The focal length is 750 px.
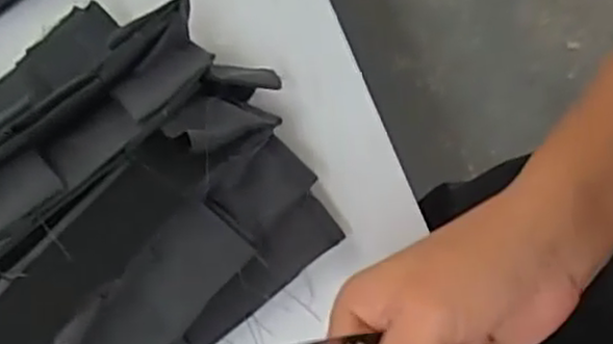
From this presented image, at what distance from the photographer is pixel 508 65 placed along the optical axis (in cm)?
144.8

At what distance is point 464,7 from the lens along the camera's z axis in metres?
1.441

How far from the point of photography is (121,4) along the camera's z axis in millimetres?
504

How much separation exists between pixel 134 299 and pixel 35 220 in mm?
65

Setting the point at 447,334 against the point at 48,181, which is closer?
the point at 447,334

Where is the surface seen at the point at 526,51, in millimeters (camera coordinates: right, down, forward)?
(423, -229, 1446)

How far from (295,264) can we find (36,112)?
14.9cm

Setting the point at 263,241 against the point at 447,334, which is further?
the point at 263,241

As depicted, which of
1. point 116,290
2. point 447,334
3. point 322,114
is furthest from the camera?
point 322,114

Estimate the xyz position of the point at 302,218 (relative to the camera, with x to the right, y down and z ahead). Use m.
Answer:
(-0.002, 0.025, 0.389)

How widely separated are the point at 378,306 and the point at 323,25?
0.860 ft

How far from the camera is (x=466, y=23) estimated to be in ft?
4.727

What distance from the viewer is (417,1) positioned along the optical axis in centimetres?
143.6

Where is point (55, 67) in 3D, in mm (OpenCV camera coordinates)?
(-137, -56, 435)

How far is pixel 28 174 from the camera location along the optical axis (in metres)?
0.384

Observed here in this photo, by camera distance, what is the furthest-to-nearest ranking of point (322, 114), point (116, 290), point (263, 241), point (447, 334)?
point (322, 114), point (263, 241), point (116, 290), point (447, 334)

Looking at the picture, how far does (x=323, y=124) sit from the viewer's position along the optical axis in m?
0.438

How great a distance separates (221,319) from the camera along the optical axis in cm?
37.4

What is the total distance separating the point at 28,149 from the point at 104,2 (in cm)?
14.7

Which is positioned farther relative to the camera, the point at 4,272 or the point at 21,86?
the point at 21,86

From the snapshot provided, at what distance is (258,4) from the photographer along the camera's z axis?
1.607 ft

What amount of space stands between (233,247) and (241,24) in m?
0.168
